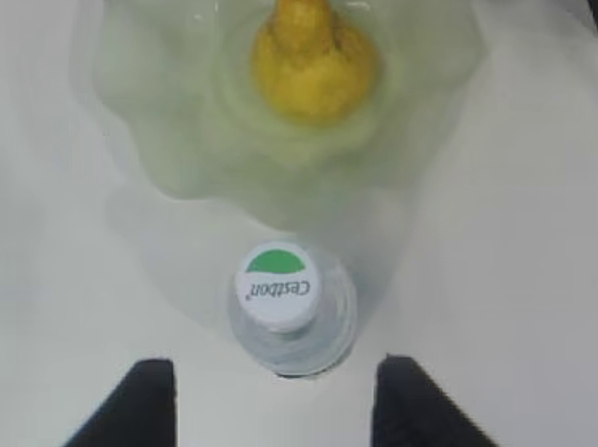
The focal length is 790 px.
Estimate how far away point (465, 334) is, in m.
0.447
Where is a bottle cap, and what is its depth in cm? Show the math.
Location: (279, 274)
Edges: (278, 242), (278, 332)
Span in pixels = 332 − 242 = 90 px
True span ≈ 3.3 cm
Depth = focal length × true span / span in pixels = 790 × 3.3 / 90 = 29.0 cm
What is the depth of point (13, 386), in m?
0.467
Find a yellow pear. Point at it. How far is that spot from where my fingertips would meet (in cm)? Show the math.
Where the fingertips would meet: pixel (272, 415), depth ≈ 12.0 cm
Yellow pear: pixel (311, 61), depth ≈ 42.6 cm
Ahead = object depth − fingertip depth = 42.6 − 12.0 = 30.6 cm
Right of the fingertips ≈ 2.7 cm
Down from the fingertips ≈ -11.1 cm
Total distance = √(ahead² + right² + down²) = √(30.6² + 2.7² + (-11.1)²) = 32.7 cm
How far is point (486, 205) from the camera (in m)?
0.464
